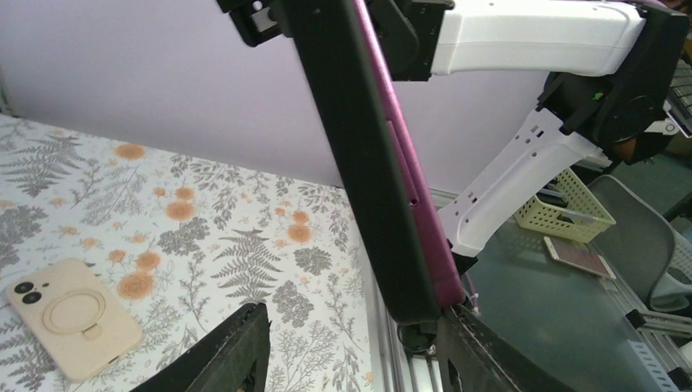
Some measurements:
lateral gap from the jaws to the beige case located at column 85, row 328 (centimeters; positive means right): -29
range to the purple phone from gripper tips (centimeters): 4
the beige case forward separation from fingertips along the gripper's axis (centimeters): 21
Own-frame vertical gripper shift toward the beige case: down
